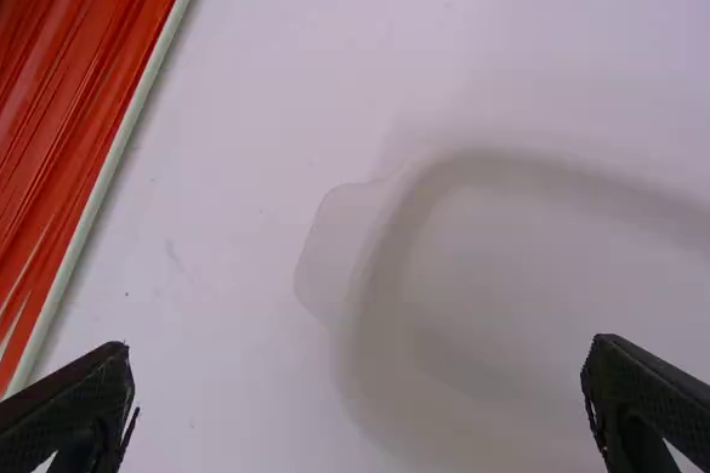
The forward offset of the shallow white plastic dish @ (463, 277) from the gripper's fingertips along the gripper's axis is 12.0 centimeters.
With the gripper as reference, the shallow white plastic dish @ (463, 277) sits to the right.
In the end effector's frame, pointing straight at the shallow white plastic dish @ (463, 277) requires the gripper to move down.
